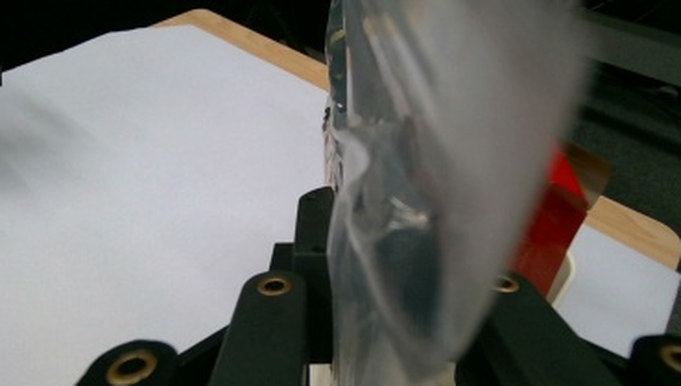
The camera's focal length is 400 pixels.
the surface at [194, 263] z-depth = 346 mm
3D distance between the surface at [329, 324] and the surface at [652, 10] = 1917 mm
depth offset the surface at [652, 10] relative to the surface at [2, 381] = 1200 mm
depth at the surface at [152, 174] = 415 mm
the surface at [329, 324] z distance from camera = 85 mm
